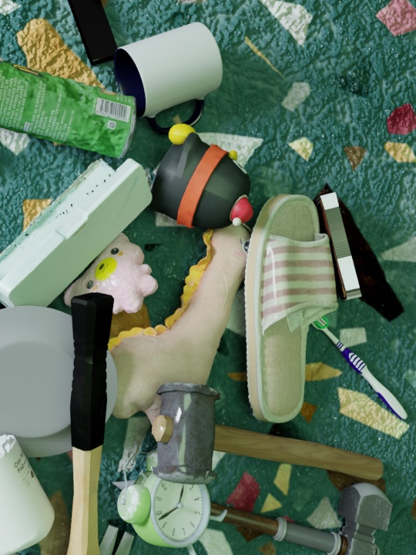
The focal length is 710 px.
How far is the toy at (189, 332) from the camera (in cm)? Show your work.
Edges: (246, 260), (113, 412)
Real size across the view ~ 22.3 cm
Size in the image = sqrt((246 - 113)**2 + (412 - 260)**2) = 202 px
Distance from the camera = focal length * real size / size in the image = 710 * 22.3 / 202 = 78.4 cm
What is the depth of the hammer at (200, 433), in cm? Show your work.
Edges: (153, 469), (382, 469)
Real size across the view ~ 24.9 cm
Size in the image = 382 - 153 = 229 px
Distance from the camera = focal length * real size / size in the image = 710 * 24.9 / 229 = 77.2 cm
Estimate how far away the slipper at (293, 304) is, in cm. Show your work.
Edges: (281, 194), (289, 421)
Real size across the view ~ 25.7 cm
Size in the image = sqrt((289 - 281)**2 + (421 - 194)**2) = 227 px
Distance from the camera = focal length * real size / size in the image = 710 * 25.7 / 227 = 80.4 cm
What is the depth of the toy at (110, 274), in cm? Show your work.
Edges: (128, 237), (65, 304)
Real size across the view ~ 9.9 cm
Size in the image = sqrt((128 - 65)**2 + (304 - 237)**2) = 92 px
Distance from the camera = focal length * real size / size in the image = 710 * 9.9 / 92 = 76.4 cm
